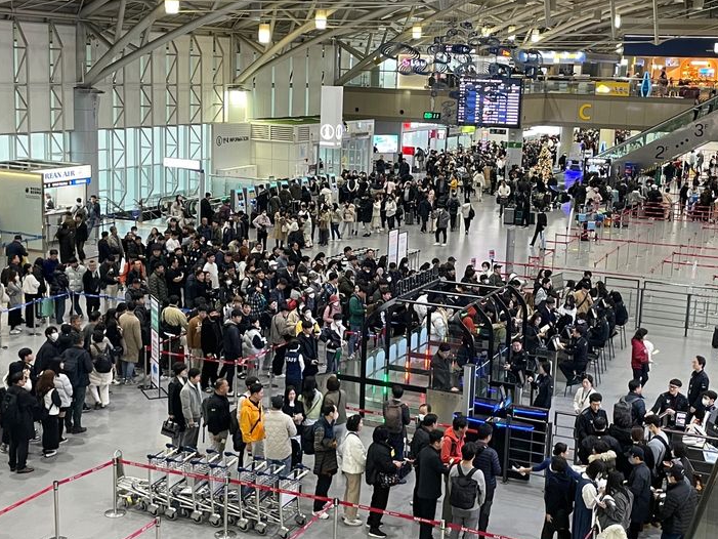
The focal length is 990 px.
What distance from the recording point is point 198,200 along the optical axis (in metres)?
31.1

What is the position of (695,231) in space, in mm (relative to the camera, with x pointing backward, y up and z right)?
(-31144, 1211, 10628)

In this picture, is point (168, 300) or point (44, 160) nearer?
point (168, 300)

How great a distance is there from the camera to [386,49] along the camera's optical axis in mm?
27607

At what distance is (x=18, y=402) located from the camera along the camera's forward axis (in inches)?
449

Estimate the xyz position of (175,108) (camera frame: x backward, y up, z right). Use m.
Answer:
(-33.05, 5.39, -6.13)

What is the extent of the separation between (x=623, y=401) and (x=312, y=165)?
81.8ft

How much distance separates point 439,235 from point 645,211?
9.03 m

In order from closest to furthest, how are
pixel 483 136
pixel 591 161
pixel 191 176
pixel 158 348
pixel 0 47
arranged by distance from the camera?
pixel 158 348, pixel 0 47, pixel 191 176, pixel 591 161, pixel 483 136

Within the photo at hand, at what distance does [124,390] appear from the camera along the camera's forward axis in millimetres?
14751

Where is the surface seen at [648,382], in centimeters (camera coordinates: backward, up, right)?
(-1621, -186, 476)

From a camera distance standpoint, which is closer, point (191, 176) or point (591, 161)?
point (191, 176)

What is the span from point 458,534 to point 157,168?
82.8ft

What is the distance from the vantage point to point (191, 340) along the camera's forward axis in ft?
48.7

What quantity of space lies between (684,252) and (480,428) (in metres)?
18.8

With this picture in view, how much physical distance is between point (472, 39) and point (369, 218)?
6114 millimetres

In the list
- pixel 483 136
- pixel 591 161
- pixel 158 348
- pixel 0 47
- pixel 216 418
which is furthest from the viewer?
pixel 483 136

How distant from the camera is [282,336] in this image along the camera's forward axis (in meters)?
15.3

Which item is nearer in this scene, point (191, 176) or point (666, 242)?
point (666, 242)

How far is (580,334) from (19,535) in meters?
8.83

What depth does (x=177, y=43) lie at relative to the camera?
3289 centimetres

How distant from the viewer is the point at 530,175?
39.0 meters

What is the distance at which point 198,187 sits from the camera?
3467cm
